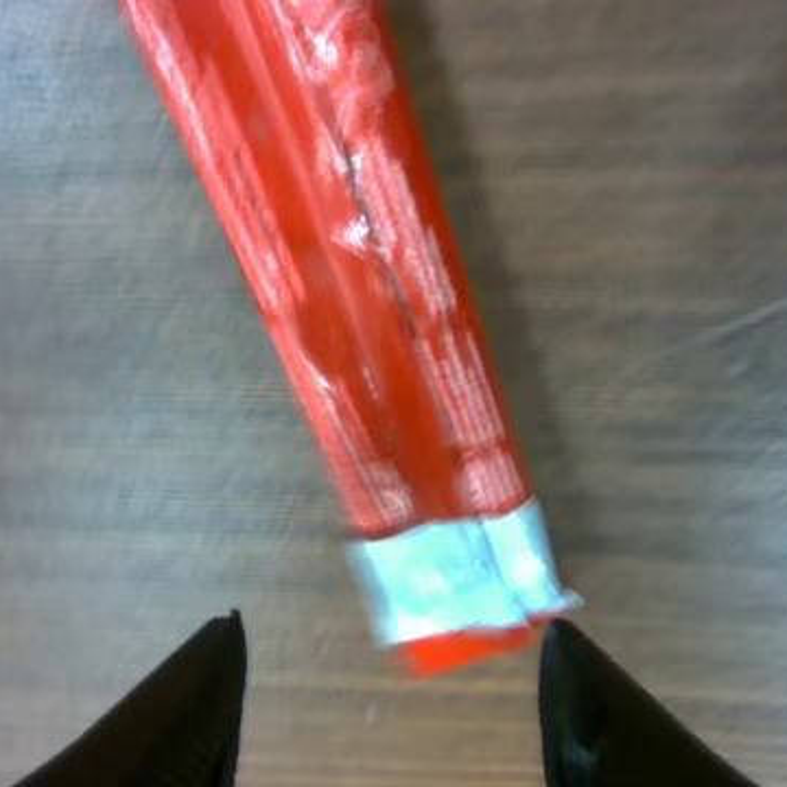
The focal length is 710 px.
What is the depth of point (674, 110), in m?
0.089
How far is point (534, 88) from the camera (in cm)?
9.0
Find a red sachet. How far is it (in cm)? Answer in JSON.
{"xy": [274, 68], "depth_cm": 8.4}
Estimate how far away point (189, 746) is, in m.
0.071
